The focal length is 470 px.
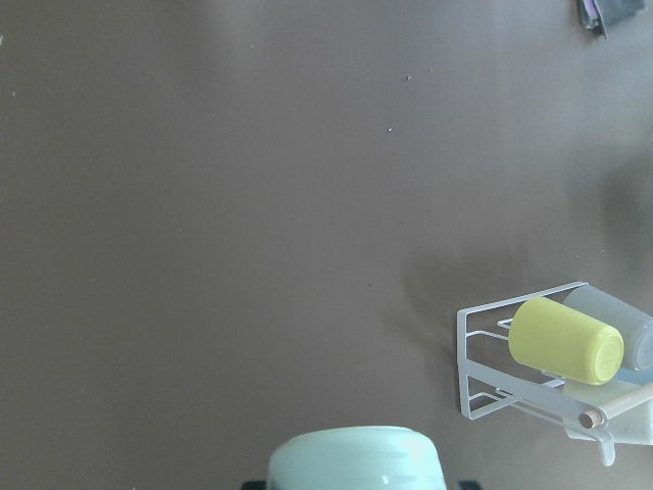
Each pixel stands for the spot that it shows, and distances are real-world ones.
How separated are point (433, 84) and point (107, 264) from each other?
37.9 cm

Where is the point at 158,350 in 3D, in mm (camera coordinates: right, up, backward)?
(-145, -89, -410)

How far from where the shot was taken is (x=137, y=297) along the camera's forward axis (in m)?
0.398

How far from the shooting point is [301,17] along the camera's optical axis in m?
0.447

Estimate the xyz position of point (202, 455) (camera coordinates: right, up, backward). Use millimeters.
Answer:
(-114, -190, -434)

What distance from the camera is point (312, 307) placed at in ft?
1.560

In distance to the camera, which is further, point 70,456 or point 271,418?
point 271,418

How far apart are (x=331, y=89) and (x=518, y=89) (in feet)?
0.865

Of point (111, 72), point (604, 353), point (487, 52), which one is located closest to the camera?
point (111, 72)

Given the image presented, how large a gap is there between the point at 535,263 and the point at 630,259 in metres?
0.213

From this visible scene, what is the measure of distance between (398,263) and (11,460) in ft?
1.269

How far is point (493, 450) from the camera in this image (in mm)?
611

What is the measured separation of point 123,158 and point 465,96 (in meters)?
0.376

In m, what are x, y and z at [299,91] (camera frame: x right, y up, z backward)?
(-0.026, 0.149, -0.452)

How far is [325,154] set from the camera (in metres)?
0.470

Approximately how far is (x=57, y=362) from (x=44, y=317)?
0.123 feet

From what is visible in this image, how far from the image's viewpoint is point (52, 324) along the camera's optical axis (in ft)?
1.217

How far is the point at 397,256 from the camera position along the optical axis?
519 mm

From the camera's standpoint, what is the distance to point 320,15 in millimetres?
455

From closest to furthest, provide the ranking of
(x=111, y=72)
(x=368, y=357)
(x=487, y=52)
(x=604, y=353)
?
1. (x=111, y=72)
2. (x=604, y=353)
3. (x=368, y=357)
4. (x=487, y=52)

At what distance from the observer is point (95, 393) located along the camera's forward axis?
38.8 cm

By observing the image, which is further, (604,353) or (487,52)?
(487,52)

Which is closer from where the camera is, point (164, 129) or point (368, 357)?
point (164, 129)
